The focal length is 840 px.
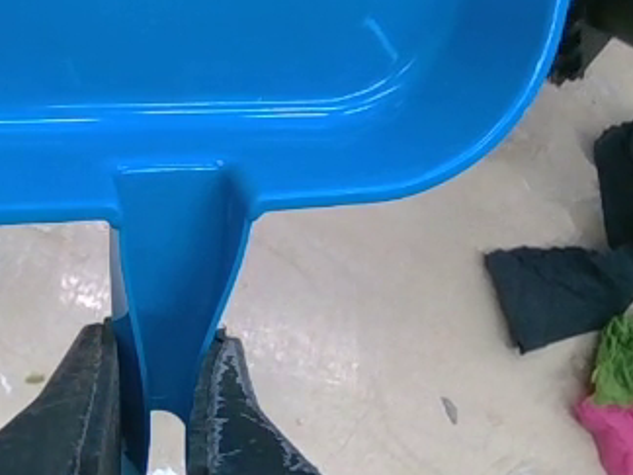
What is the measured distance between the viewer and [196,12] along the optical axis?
0.427 ft

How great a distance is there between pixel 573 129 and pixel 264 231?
0.647 feet

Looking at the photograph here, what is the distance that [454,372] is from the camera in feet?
1.432

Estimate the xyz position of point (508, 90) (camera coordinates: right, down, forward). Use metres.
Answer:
(0.029, -0.022, 0.131)

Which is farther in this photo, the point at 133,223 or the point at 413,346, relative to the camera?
the point at 413,346

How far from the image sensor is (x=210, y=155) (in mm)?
126

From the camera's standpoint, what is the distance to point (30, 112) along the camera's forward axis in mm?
128

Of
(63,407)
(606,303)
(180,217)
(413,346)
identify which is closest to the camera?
(63,407)

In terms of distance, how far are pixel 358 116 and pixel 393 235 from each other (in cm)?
29.4

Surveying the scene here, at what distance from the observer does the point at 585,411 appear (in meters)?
0.459

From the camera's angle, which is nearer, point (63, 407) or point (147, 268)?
point (63, 407)

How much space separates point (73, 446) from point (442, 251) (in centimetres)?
36.4

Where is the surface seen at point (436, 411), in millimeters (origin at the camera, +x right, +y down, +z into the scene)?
(58, 86, 429)

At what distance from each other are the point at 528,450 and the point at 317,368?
0.124 metres

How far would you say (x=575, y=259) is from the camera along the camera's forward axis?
46.9 cm

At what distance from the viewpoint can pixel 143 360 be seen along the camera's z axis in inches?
4.98

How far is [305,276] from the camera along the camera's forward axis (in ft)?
1.342

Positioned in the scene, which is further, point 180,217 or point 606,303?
point 606,303

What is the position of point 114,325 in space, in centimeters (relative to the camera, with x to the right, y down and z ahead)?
(-3.3, 1.4, 13.3)

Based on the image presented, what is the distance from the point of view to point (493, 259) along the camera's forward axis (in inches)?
17.76

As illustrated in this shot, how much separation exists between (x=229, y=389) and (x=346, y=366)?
0.303 meters

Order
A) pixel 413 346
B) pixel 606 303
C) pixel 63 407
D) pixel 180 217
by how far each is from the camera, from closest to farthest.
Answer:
pixel 63 407, pixel 180 217, pixel 413 346, pixel 606 303
